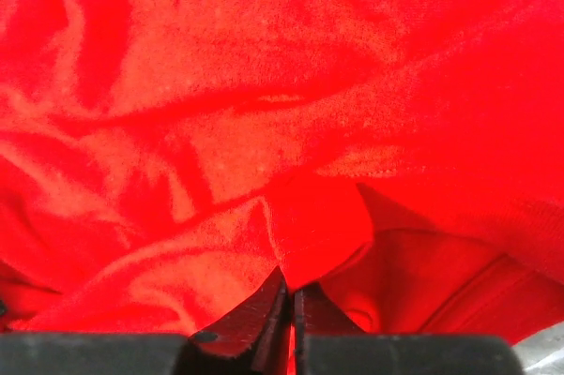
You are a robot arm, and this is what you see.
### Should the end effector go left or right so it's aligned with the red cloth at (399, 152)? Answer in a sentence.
To reach the red cloth at (399, 152), the hand has to go right.

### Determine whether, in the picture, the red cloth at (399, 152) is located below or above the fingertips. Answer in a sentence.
The red cloth at (399, 152) appears above the fingertips in the picture.

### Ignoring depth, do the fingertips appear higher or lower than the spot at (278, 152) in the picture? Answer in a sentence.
The fingertips are lower in the picture.

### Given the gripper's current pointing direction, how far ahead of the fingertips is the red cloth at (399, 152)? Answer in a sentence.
In the pointing direction, the distance still to close between the jaws and the red cloth at (399, 152) is 2.1 centimeters.

